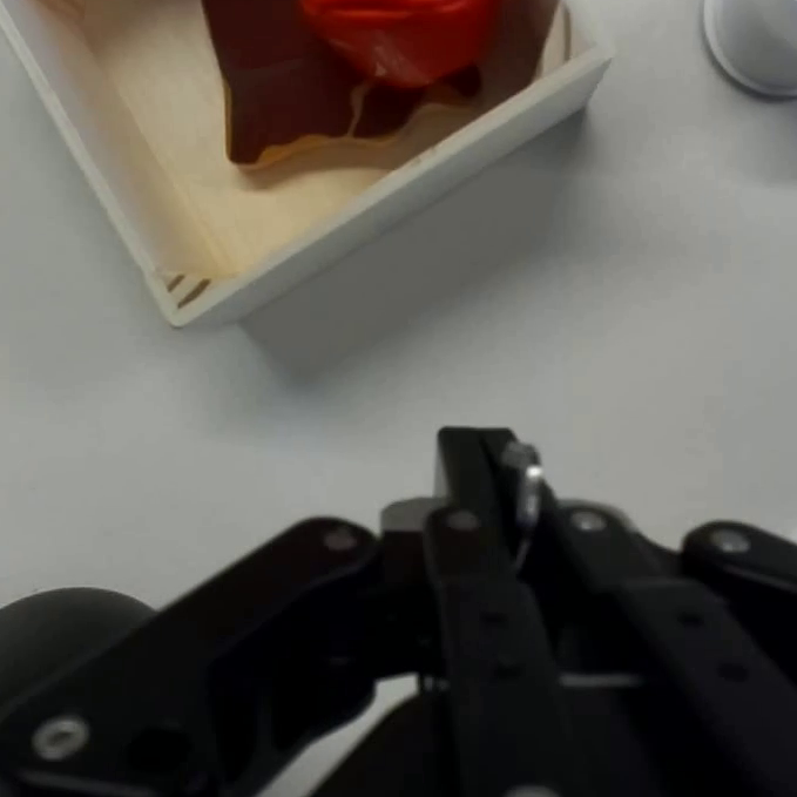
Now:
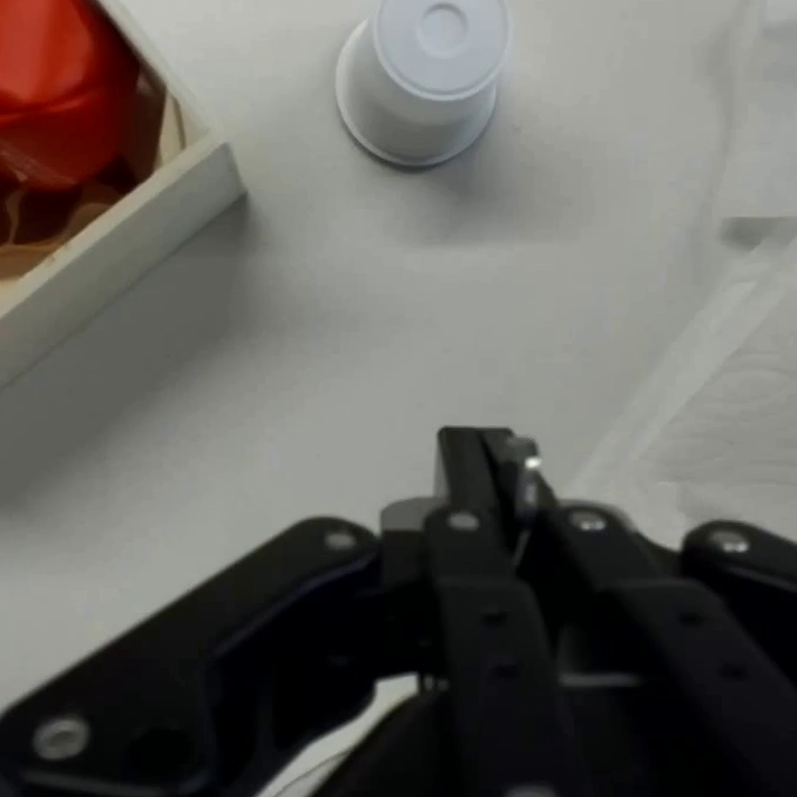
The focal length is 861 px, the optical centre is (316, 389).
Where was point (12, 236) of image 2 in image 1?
[352, 129]
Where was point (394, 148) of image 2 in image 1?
[759, 74]
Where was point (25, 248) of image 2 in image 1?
[362, 142]
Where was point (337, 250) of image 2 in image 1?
[671, 177]
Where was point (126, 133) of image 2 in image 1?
[486, 37]
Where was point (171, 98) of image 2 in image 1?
[563, 7]
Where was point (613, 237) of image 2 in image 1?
out of view
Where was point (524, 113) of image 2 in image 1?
out of view
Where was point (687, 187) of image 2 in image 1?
out of view
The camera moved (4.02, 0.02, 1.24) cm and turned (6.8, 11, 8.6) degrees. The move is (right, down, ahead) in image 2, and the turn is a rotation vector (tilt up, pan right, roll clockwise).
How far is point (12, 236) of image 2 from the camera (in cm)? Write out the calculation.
In image 1: (352, 129)
Lens distortion: small
Without the rotation = (352, 129) rotated by (-6.8, -11, -8.6) degrees = (156, 244)
Parallax in x = 156 - 12 = 144 px
Pixels from centre = 156 - 316 = -160 px
Depth = (focal length * move right - pixels from centre * move ahead) / parallax = (861 * 4.02 - (-160) * 1.24) / 144 = (3461.22 - (-198.4)) / 144 = 3659.62 / 144 = 25.4 cm
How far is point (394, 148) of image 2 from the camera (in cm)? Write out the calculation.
In image 1: (759, 74)
Lens distortion: small
Without the rotation = (759, 74) rotated by (-6.8, -11, -8.6) degrees = (517, 159)
Parallax in x = 517 - 394 = 123 px
Pixels from centre = 517 - 316 = 201 px
Depth = (focal length * move right - pixels from centre * move ahead) / parallax = (861 * 4.02 - 201 * 1.24) / 123 = (3461.22 - 249.24) / 123 = 3211.98 / 123 = 26.1 cm
